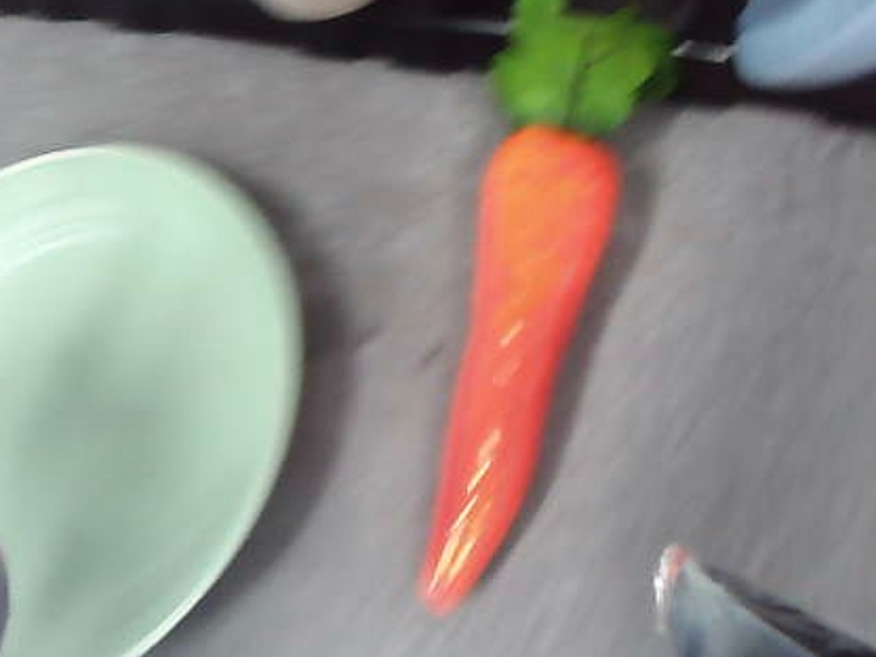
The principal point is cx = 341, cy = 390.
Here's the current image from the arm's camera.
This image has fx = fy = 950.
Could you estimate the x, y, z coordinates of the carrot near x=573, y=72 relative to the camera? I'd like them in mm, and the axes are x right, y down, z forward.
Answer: [67, -92, 276]
